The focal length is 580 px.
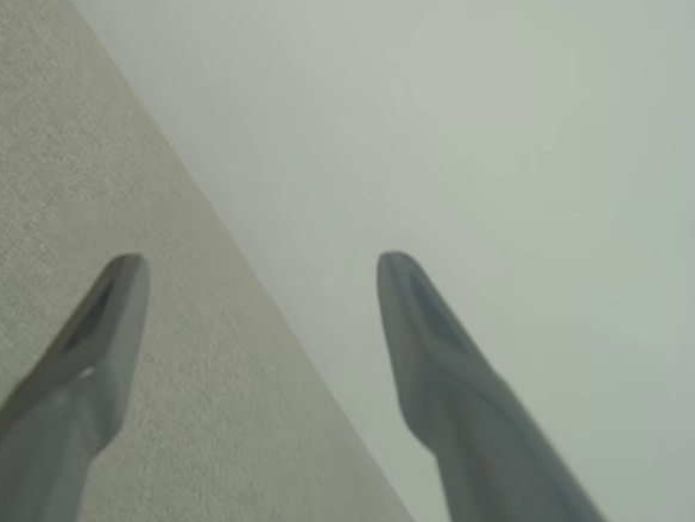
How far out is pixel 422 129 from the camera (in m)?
0.646

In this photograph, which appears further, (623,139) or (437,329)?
(623,139)

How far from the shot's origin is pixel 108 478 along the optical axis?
243mm

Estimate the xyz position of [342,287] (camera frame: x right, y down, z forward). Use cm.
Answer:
(-0.7, 3.4, 77.0)

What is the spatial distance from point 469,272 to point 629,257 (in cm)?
19.2

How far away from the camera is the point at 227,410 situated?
356 millimetres

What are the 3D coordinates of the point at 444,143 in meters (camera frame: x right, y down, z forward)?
(0.107, -0.131, 0.656)

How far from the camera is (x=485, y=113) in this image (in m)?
0.637

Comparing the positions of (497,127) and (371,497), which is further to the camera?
(497,127)

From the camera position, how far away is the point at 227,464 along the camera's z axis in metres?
0.335

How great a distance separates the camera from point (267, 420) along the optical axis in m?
0.405

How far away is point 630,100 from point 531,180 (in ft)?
0.418

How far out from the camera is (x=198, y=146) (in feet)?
2.124

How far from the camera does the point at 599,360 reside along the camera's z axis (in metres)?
0.856

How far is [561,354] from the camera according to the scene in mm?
849

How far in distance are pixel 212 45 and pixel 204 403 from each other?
398 millimetres

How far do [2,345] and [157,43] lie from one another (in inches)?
17.86

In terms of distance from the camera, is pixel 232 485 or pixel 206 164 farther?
pixel 206 164

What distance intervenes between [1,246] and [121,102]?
18.6 centimetres

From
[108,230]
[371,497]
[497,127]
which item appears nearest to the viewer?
[108,230]

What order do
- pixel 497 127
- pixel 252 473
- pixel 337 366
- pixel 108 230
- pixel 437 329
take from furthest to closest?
pixel 337 366, pixel 497 127, pixel 252 473, pixel 108 230, pixel 437 329

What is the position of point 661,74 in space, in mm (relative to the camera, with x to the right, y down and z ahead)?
(322, -193, 622)

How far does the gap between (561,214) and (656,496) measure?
62.0 centimetres
